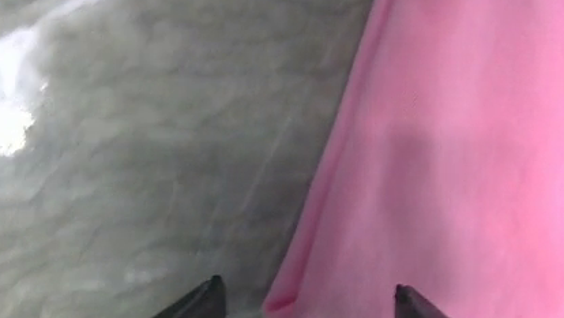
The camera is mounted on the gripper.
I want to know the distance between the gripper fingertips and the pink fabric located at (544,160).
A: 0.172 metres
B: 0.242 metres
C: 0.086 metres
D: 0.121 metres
C
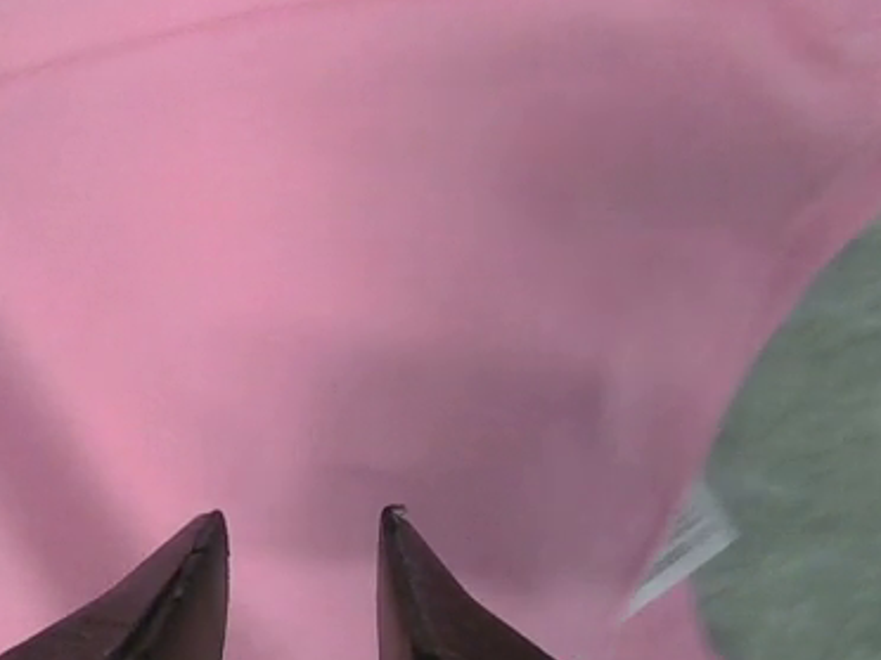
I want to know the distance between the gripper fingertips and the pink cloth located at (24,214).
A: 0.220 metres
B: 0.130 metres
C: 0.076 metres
C
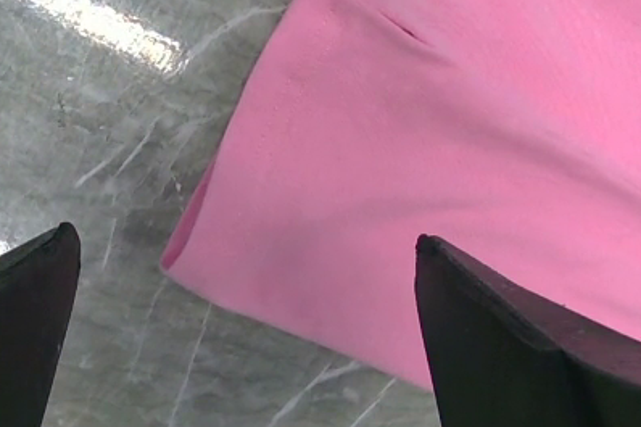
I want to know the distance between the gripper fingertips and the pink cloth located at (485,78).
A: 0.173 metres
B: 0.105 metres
A
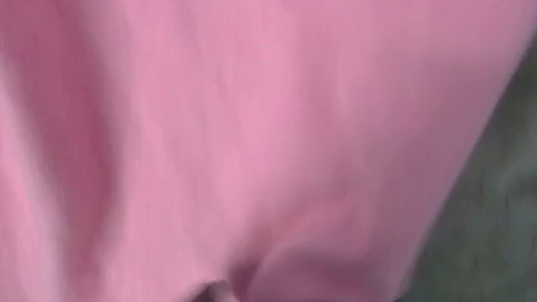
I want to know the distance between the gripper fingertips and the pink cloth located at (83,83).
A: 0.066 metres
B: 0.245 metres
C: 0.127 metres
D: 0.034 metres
A
